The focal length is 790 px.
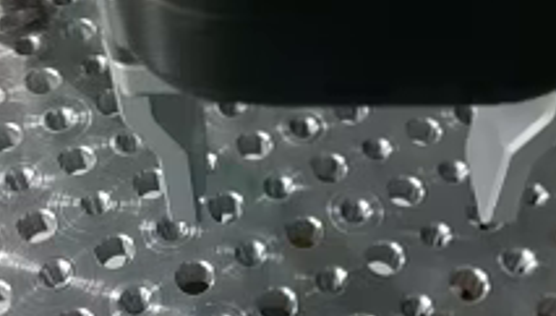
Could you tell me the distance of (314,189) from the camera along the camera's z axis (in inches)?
7.74

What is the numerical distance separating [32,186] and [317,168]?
71 mm

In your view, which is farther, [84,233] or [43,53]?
[43,53]

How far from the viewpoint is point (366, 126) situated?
20.8 centimetres

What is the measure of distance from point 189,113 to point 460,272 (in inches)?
3.08

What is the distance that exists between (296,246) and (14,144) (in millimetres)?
77

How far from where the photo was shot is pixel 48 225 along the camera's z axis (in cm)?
19.2

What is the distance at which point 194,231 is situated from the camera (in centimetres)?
19.0

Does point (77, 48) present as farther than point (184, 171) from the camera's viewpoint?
Yes

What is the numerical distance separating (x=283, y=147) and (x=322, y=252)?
0.103ft

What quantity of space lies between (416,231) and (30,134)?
101 millimetres

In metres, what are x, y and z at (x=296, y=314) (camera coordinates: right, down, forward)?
(0.004, 0.035, 0.178)

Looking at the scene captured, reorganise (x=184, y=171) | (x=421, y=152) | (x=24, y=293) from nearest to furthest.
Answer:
(x=184, y=171) < (x=24, y=293) < (x=421, y=152)

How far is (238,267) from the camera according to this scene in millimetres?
185

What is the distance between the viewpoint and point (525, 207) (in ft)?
0.643

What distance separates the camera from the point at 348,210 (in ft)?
0.641

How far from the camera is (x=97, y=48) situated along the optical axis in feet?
0.726

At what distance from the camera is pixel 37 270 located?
18.3 cm

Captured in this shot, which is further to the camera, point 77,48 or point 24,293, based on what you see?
point 77,48

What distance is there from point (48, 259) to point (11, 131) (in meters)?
0.040

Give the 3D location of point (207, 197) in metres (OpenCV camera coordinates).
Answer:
(-0.017, 0.010, 0.195)

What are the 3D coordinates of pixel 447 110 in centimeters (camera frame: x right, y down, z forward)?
(4.5, -1.3, 21.1)

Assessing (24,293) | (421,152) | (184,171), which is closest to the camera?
(184,171)
